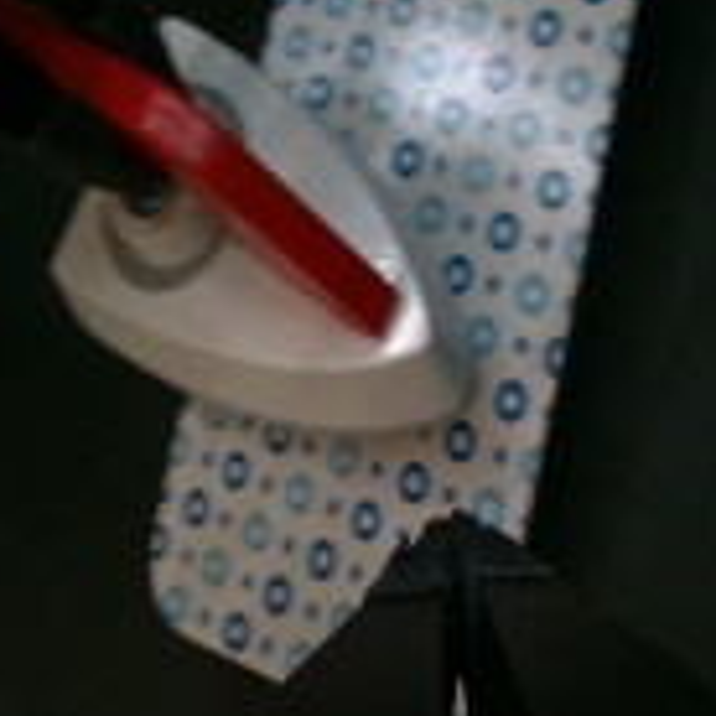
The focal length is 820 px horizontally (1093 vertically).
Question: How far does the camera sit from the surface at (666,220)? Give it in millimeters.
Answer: The distance between the lens and the surface at (666,220) is 251 mm.

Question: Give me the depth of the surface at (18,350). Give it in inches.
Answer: From the viewpoint of this photo, the surface at (18,350) is 13.4 in away.

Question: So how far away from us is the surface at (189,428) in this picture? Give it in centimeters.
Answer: The distance from the camera to the surface at (189,428) is 26.2 cm.

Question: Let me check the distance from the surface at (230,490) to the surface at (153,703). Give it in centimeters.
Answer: Straight-line distance, the surface at (230,490) to the surface at (153,703): 7.8 cm.

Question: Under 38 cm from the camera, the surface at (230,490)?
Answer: Yes.

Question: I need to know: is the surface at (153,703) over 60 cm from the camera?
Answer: No.

